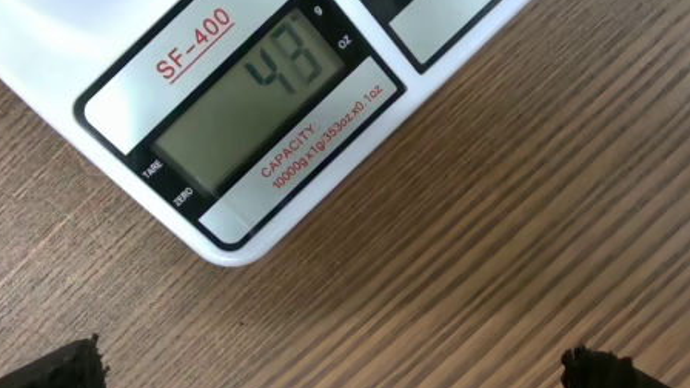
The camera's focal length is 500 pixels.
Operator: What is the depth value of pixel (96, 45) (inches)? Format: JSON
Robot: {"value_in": 4.7}
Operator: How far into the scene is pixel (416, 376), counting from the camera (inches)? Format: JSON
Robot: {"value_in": 6.8}
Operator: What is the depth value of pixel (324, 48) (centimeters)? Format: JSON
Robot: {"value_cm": 13.1}
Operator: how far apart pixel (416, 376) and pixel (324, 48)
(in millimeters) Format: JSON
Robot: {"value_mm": 113}
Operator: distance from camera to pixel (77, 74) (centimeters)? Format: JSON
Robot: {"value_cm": 12.1}
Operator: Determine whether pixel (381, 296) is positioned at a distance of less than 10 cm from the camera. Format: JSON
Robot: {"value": false}
